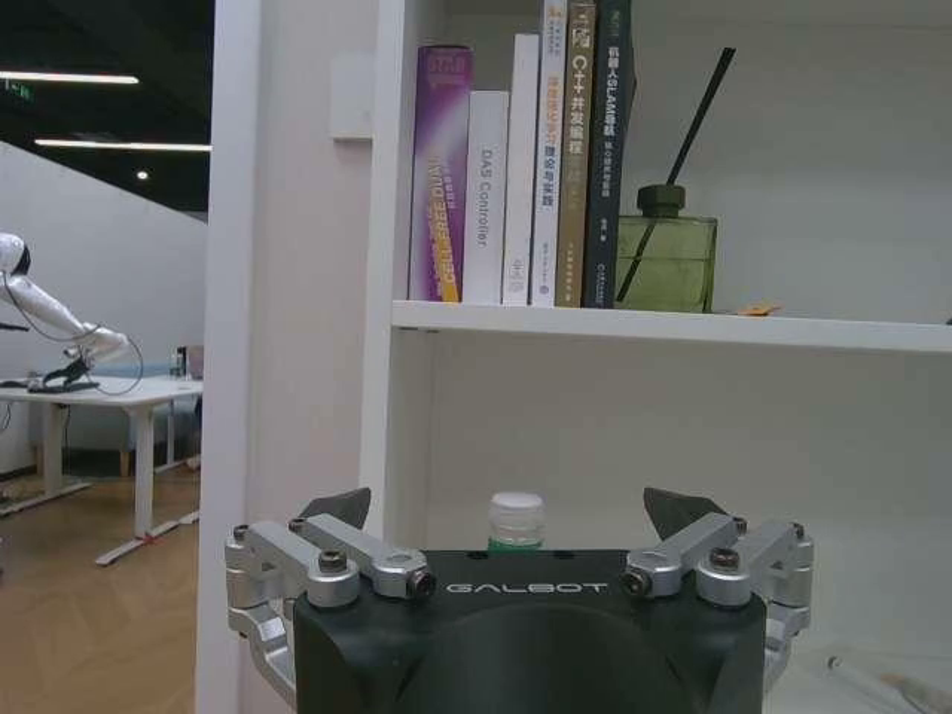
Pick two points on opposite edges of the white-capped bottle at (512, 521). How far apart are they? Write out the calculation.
Physical size: about 4.1 cm
Endpoints: (490, 521), (545, 521)
Apparent size = 545 - 490 = 55 px
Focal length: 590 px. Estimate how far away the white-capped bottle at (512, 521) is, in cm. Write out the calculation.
Distance = focal length * physical size / apparent size = 590 * 4.1 / 55 = 44.0 cm
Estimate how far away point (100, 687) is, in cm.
167.7
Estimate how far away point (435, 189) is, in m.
0.456
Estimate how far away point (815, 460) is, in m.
0.627
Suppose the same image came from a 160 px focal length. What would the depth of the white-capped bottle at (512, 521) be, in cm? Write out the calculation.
Distance = focal length * physical size / apparent size = 160 * 4.1 / 55 = 11.9 cm
